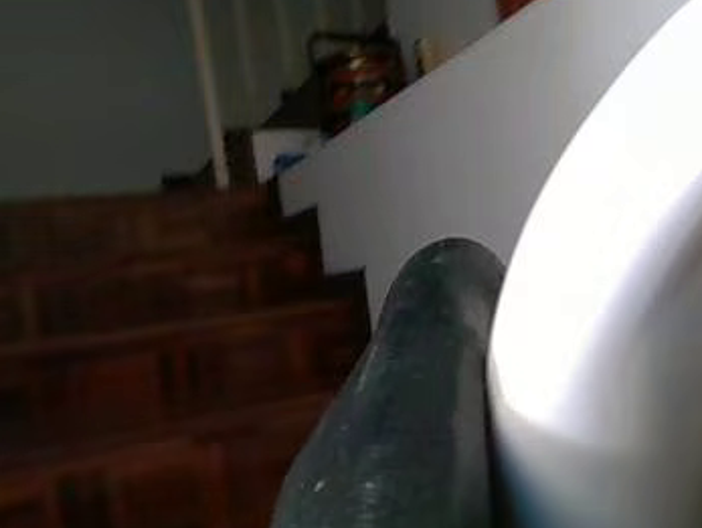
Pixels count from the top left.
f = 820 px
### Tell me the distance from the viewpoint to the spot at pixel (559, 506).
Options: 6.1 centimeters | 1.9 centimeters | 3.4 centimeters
6.1 centimeters

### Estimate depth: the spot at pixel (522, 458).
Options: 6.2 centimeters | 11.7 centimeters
6.2 centimeters

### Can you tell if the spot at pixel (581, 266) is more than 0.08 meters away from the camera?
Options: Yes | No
No

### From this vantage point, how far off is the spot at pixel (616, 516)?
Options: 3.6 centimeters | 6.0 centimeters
6.0 centimeters

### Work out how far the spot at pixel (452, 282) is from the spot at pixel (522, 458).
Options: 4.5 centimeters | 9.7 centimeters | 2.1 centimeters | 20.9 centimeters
2.1 centimeters

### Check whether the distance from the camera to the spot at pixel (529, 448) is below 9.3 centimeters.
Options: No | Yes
Yes

